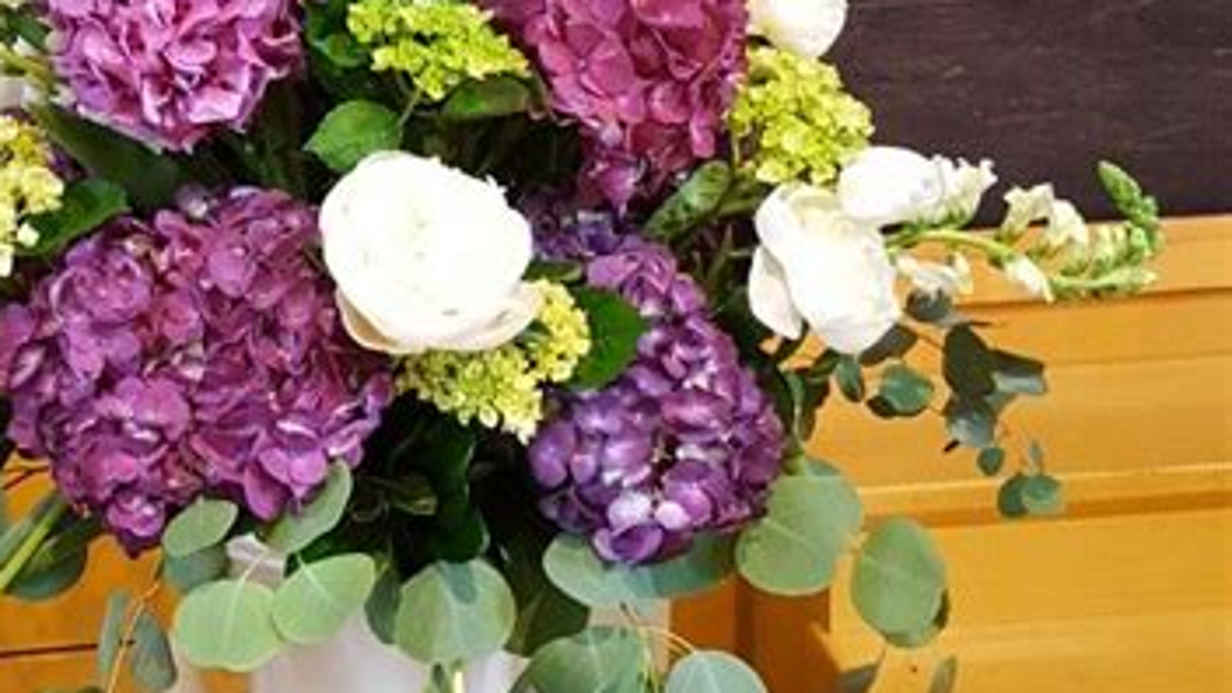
[request] How far away from the viewer does the flower arrangement sit?
(1) 8.17 m
(2) 1.80 m
(3) 3.83 m
[reply] (2) 1.80 m
[request] Depth estimate for the white rose at pixel (425,257), please.
(1) 0.89 m
(2) 0.23 m
(3) 1.76 m
(4) 0.45 m
[reply] (3) 1.76 m
[request] distance from camera to the magenta hydrangea bloom at pixel (187,365)?
(1) 2.67 m
(2) 3.98 m
(3) 5.94 m
(4) 1.79 m
[reply] (4) 1.79 m
